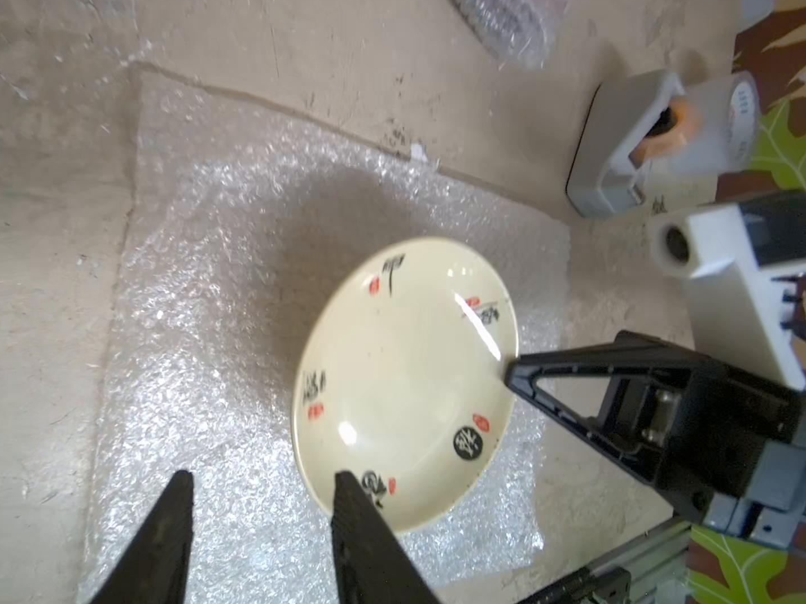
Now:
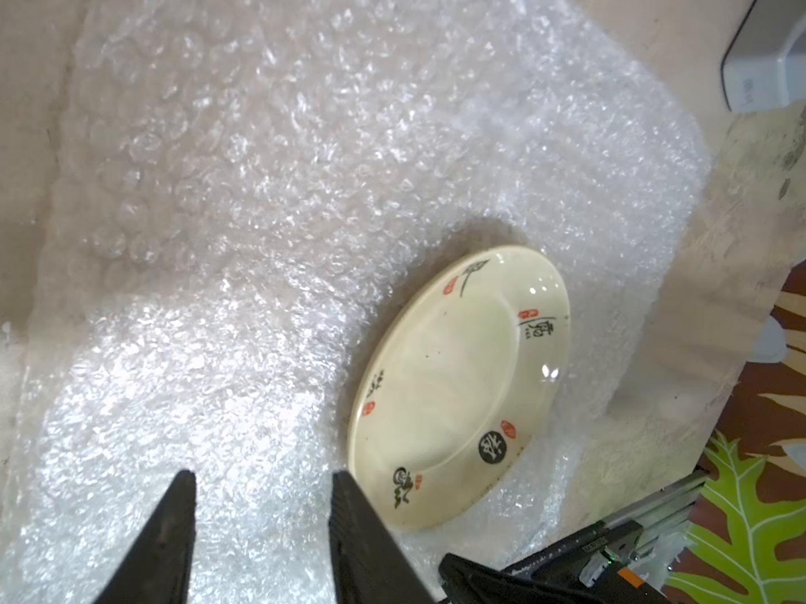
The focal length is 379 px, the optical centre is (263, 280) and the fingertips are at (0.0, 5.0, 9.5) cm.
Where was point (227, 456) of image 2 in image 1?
[230, 494]
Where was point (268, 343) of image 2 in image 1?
[250, 408]
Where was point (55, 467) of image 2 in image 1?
[116, 512]
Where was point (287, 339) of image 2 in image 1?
[262, 404]
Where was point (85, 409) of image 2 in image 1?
[134, 468]
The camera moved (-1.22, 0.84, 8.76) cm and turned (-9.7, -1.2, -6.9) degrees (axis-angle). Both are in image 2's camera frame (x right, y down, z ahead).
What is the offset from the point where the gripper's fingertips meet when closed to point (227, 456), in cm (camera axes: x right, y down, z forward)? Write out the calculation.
Same point in image 1: (230, 494)
Lens distortion: small, but non-square pixels can throw off triangulation
Depth ≈ 16.5 cm
Right of the camera ≈ -1.6 cm
Down from the camera ≈ 7.2 cm
Offset = (right, down, depth) - fingertips = (-1.6, 7.2, 16.5) - (0.0, 5.0, 9.5) = (-1.6, 2.2, 7.0) cm
Would the fingertips close on that exact spot? no
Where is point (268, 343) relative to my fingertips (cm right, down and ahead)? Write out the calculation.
Same point in image 1: (250, 408)
Lens distortion: small, but non-square pixels can throw off triangulation
Depth ≈ 15.7 cm
Right of the camera ≈ 0.2 cm
Down from the camera ≈ 2.4 cm
Offset = (right, down, depth) - fingertips = (0.2, 2.4, 15.7) - (0.0, 5.0, 9.5) = (0.2, -2.6, 6.2) cm
Would the fingertips close on that exact spot? no
